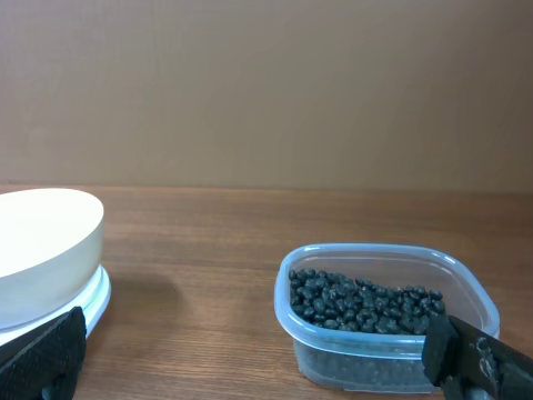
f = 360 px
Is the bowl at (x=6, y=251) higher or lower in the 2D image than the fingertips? The bowl at (x=6, y=251) is higher in the 2D image.
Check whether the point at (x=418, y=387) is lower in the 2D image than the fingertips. Yes.
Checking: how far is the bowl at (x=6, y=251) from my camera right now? I'd estimate 37.7 cm.
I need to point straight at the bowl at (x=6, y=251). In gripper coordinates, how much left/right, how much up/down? Go 27.1 cm left and 13.6 cm down.
